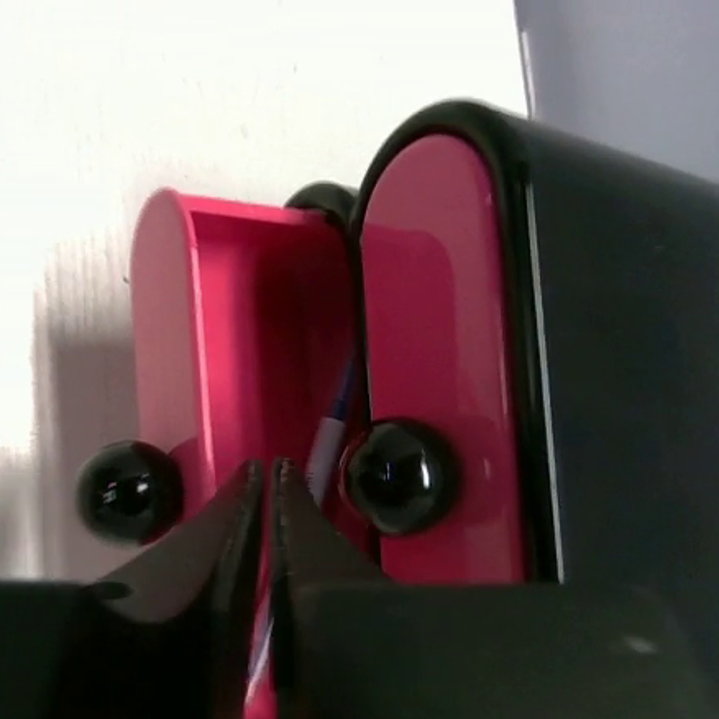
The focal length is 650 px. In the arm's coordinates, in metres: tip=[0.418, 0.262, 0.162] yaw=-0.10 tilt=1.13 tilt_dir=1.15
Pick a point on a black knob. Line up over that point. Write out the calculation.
Black knob: pixel (132, 493)
Where the gripper would land: (189, 479)
Error right in the picture ~ -0.017 m
Error up in the picture ~ -0.005 m
Picture right, in the arm's axes = (cos(yaw), sin(yaw)) = (cos(-0.10), sin(-0.10)) = (0.995, -0.100)
Picture up, in the arm's axes = (-sin(yaw), cos(yaw)) = (0.100, 0.995)
Move = error right * picture right + error up * picture up = -0.017 * (0.995, -0.100) + (-0.005) * (0.100, 0.995) = (-0.017, -0.003) m
Goal = tip + move = (0.418, 0.262) + (-0.017, -0.003) = (0.401, 0.259) m
Distance to move = sqrt((-0.017)**2 + (-0.003)**2) = 0.017 m
Already lined up (within 0.02 m)? 0.017 < 0.02, so yes
